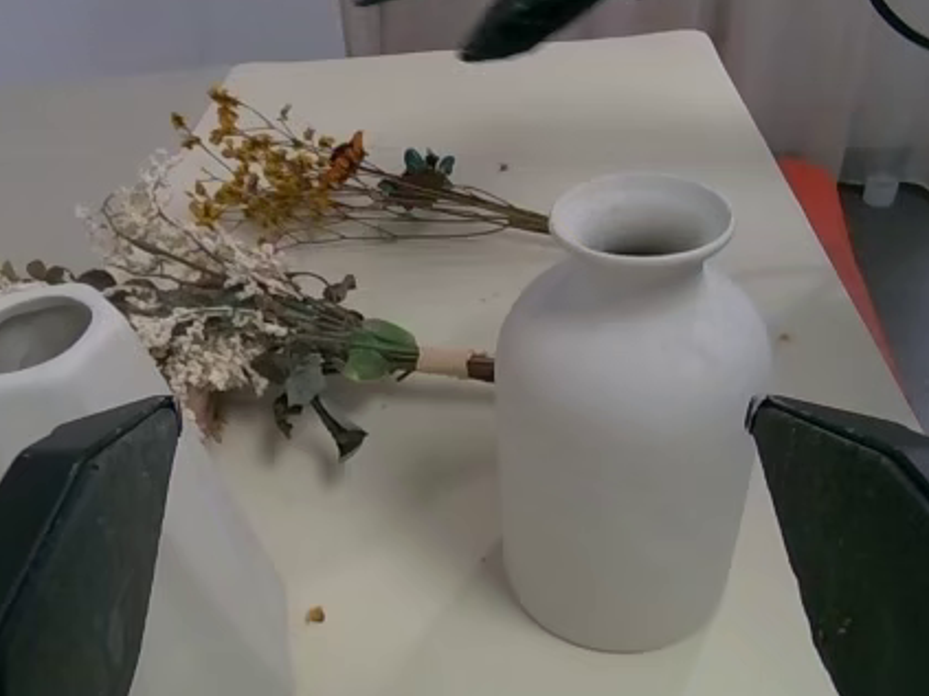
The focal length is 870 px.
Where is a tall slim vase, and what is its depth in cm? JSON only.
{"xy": [631, 348], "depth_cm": 21.1}
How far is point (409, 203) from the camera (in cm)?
47.4
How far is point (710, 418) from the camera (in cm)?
21.2
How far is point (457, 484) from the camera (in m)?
0.317
